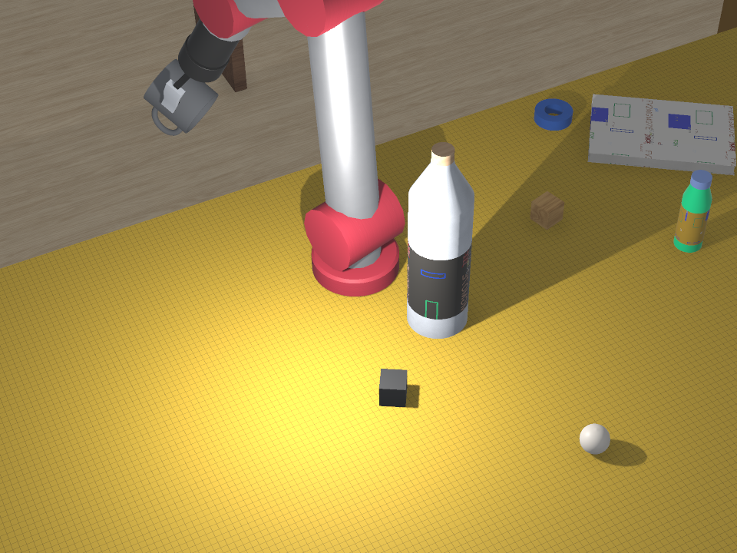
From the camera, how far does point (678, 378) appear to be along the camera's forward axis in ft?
6.02

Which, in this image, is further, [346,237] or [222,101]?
[222,101]

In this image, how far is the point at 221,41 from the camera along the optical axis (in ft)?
6.49

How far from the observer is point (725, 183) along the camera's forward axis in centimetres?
212.9

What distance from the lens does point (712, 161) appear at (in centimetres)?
213.8

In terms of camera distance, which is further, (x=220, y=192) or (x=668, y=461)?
(x=220, y=192)

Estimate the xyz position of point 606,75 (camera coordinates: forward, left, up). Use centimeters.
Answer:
(234.1, -42.0, 35.5)

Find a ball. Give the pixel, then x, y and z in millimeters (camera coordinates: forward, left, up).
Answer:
(594, 438), at (1716, -293, -210)

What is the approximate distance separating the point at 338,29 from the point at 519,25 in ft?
7.13

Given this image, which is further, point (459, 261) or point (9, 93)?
point (9, 93)

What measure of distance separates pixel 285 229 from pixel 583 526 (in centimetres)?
68.5

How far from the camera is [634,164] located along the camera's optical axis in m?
2.16

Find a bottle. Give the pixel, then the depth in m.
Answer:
(439, 246), 1.768 m

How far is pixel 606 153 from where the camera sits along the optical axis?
2156mm

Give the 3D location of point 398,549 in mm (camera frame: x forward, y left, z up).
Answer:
(1640, -38, -338)

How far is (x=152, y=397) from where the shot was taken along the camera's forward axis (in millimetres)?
1821

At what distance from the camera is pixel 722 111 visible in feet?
7.32

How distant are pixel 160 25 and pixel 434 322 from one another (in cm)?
218.4

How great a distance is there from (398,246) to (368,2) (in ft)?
1.42
